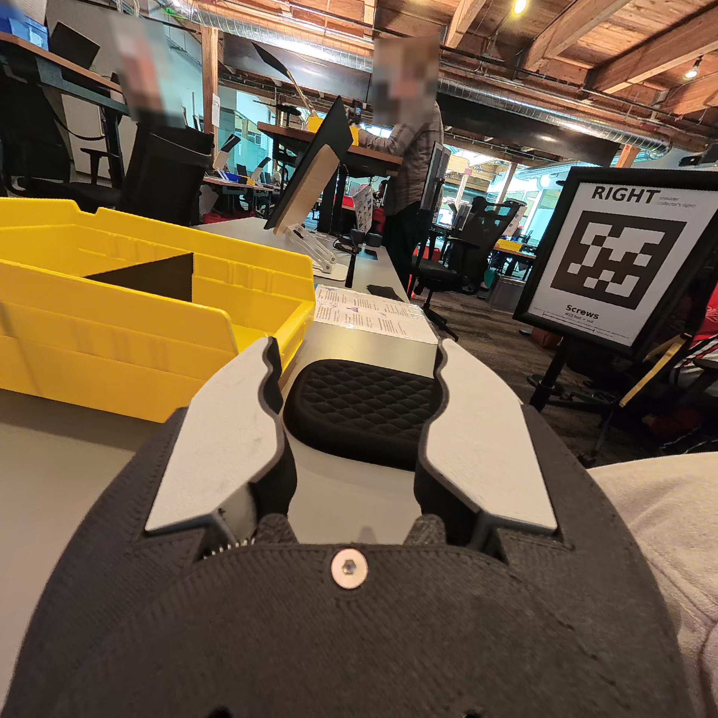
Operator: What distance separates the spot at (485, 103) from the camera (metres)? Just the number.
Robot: 4.886
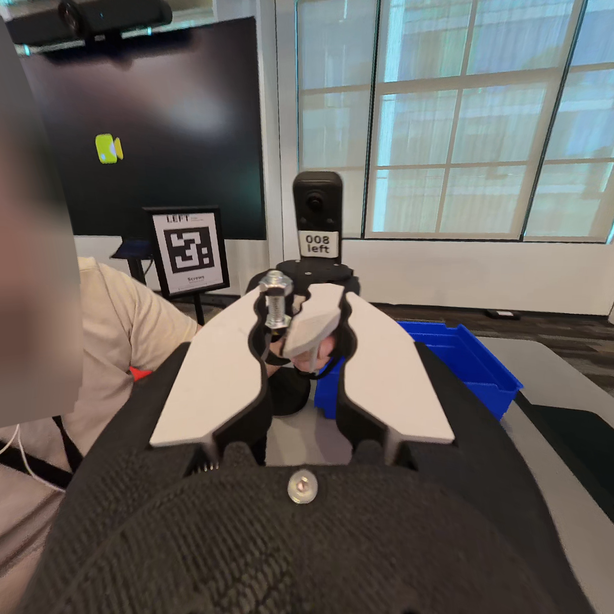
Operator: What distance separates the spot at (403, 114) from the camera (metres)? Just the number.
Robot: 2.422
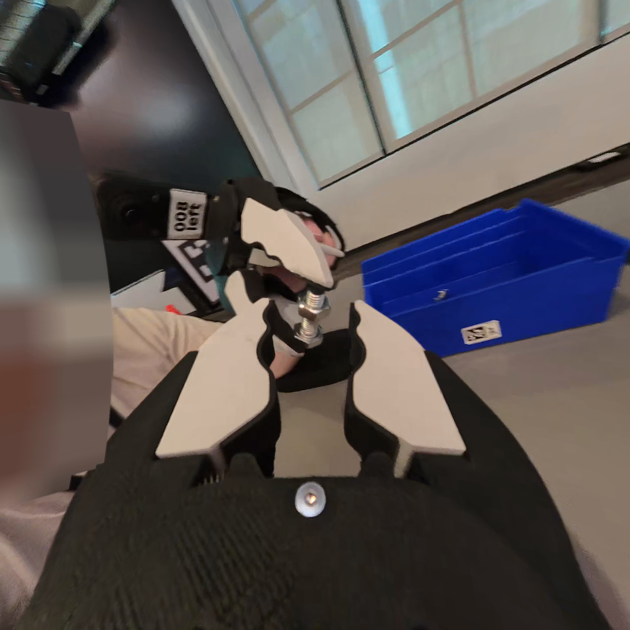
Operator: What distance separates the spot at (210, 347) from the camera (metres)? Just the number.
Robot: 0.095
